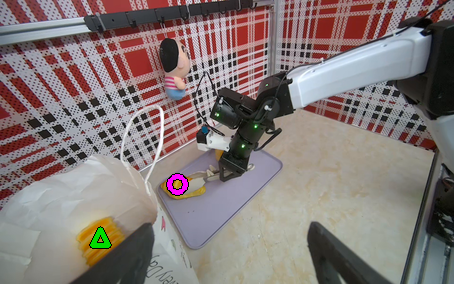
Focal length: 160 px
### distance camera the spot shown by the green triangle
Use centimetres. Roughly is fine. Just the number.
30

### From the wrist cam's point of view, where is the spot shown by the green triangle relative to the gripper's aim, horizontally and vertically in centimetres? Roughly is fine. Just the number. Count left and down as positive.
(24, 20)

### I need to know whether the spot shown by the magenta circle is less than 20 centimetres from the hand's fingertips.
no

